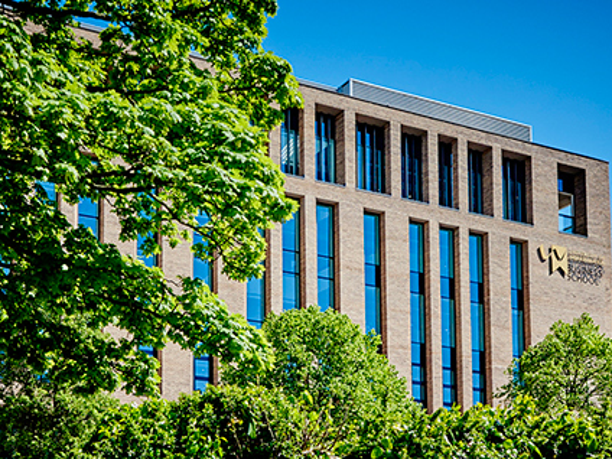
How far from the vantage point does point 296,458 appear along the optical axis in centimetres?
1524

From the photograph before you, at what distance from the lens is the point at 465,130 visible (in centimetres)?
5645

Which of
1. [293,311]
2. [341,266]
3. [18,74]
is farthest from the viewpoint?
[341,266]

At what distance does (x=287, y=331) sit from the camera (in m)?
38.7

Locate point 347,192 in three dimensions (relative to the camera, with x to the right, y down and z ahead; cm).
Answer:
(191, -171, 5184)

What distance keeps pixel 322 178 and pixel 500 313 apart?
11.9m

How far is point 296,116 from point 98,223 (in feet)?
38.6

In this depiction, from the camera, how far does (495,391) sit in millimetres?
53922

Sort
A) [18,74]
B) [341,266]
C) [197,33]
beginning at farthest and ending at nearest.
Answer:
[341,266], [197,33], [18,74]

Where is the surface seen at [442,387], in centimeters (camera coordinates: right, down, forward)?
(654, 758, 5349)

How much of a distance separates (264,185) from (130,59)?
2656 millimetres

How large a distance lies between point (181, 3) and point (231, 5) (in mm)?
732

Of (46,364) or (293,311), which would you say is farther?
(293,311)

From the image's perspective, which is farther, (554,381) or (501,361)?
(501,361)

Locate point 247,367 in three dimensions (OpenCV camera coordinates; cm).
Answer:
(-79, 186, 1516)

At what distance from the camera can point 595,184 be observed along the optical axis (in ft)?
203

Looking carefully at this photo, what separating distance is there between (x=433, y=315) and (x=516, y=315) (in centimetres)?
607

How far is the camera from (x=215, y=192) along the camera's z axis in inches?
563

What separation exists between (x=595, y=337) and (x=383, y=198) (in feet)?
44.6

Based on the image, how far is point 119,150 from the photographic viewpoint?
47.2ft

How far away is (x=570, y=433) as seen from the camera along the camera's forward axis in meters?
14.2

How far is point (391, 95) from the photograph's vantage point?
58335 mm

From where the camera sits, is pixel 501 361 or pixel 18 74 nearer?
pixel 18 74
